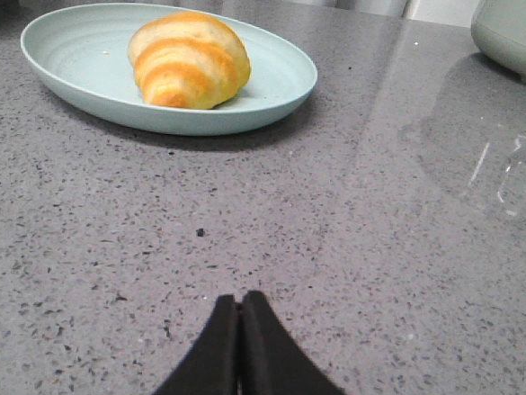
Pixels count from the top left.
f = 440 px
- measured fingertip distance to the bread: 7.9 in.
